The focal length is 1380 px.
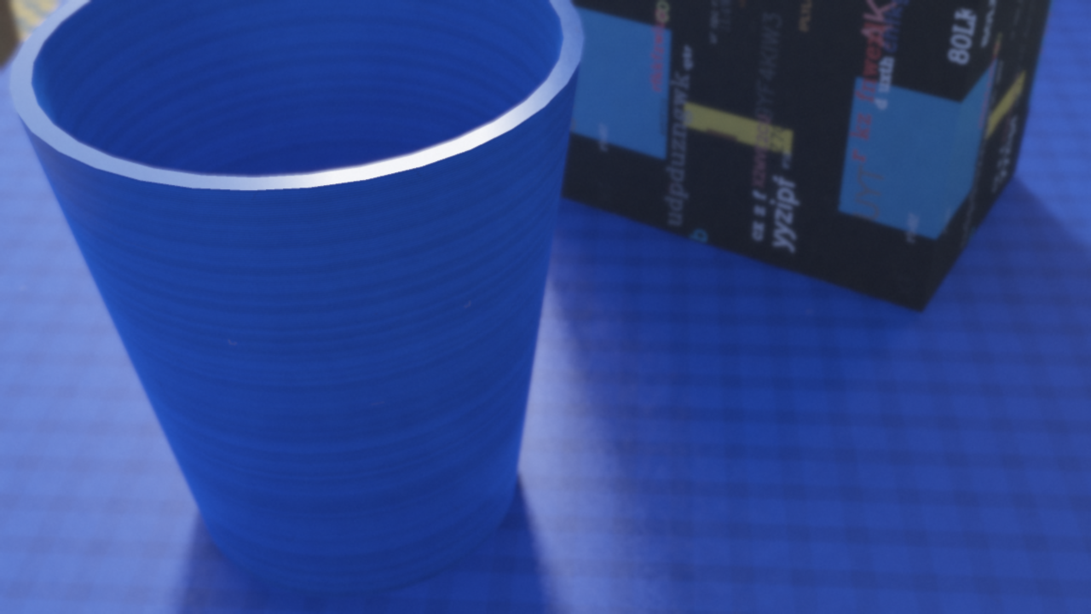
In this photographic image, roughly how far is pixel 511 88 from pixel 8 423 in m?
0.122

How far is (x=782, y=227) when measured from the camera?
29.9 cm

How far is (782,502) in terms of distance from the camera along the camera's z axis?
24.8cm

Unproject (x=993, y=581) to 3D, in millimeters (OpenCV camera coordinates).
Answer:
(76, 46, 233)

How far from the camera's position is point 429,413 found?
205mm

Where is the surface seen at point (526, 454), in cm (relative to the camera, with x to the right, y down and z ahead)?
(-0.4, 2.8, 25.9)

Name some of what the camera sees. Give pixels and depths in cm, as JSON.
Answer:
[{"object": "cup", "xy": [325, 291], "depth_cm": 18.1}]

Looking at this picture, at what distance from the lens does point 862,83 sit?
27.0cm

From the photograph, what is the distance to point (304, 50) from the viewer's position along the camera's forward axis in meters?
0.241

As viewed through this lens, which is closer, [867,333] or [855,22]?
[855,22]

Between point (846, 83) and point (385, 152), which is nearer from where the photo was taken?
point (385, 152)

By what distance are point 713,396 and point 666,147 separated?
0.062 m

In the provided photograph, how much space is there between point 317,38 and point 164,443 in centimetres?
8.3

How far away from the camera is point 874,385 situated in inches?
10.78

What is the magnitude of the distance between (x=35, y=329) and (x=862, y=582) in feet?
0.583

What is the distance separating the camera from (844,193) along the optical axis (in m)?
0.285

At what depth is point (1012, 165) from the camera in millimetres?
328

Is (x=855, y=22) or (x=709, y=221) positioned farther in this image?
(x=709, y=221)
